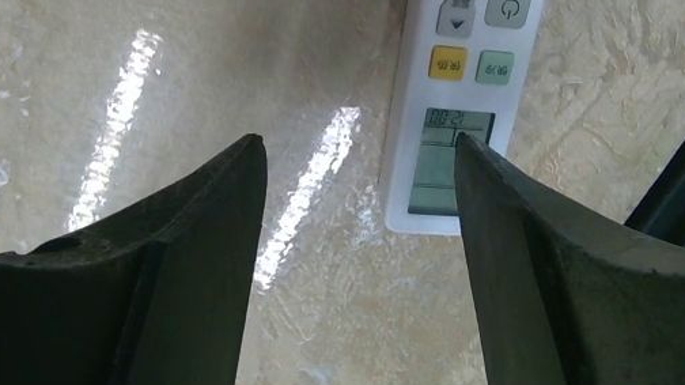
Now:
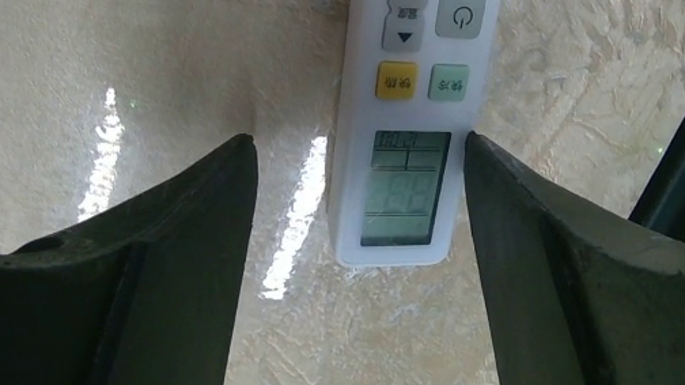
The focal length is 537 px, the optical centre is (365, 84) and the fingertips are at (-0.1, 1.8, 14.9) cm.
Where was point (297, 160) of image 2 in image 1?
[325, 124]
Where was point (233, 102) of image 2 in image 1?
[276, 63]
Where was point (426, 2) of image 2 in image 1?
out of view
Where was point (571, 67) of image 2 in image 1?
[587, 75]
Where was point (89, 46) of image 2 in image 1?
out of view
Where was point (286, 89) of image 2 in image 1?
[325, 57]
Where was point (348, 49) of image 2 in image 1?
[406, 32]
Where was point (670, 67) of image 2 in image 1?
[679, 88]
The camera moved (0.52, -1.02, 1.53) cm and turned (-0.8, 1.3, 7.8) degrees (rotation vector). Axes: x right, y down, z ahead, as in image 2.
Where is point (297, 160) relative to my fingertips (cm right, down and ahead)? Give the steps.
Same point in image 1: (325, 124)
Lens distortion: small
With the camera's turn undone = (325, 124) rotated by (0.8, -1.3, -7.8) degrees = (318, 122)
Parallax in y = 122 - 160 = -38 px
Pixels from centre = 122 - 84 = 38 px
Depth = (focal length × move down - pixels from centre × move ahead) / parallax = (537 × (-1.02) - 38 × 1.53) / (-38) = (-547.74 - 58.14) / (-38) = -605.88 / (-38) = 15.9 cm
Right of the camera = (x - centre x) × depth / focal length = (297 - 365) × 15.9 / 537 = -2.0 cm
Down from the camera = (y - centre y) × depth / focal length = (160 - 84) × 15.9 / 537 = 2.3 cm
From the fingertips = (right, down, depth) - fingertips = (-2.0, 2.3, 15.9) - (-0.1, 1.8, 14.9) = (-1.9, 0.5, 1.0) cm
Is that point where the fingertips would close? maybe
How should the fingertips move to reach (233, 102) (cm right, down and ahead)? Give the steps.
Same point in image 1: (276, 63)
Lens distortion: small
With the camera's turn undone = (276, 63) rotated by (0.8, -1.3, -7.8) degrees = (261, 69)
Parallax in y = 69 - 102 = -33 px
Pixels from centre = 69 - 84 = -15 px
Depth = (focal length × move down - pixels from centre × move ahead) / parallax = (537 × (-1.02) - (-15) × 1.53) / (-33) = (-547.74 - (-22.95)) / (-33) = -524.79 / (-33) = 15.9 cm
Right of the camera = (x - centre x) × depth / focal length = (233 - 365) × 15.9 / 537 = -3.9 cm
Down from the camera = (y - centre y) × depth / focal length = (102 - 84) × 15.9 / 537 = 0.5 cm
From the fingertips = (right, down, depth) - fingertips = (-3.9, 0.5, 15.9) - (-0.1, 1.8, 14.9) = (-3.8, -1.3, 1.0) cm
Is that point where the fingertips would close? no
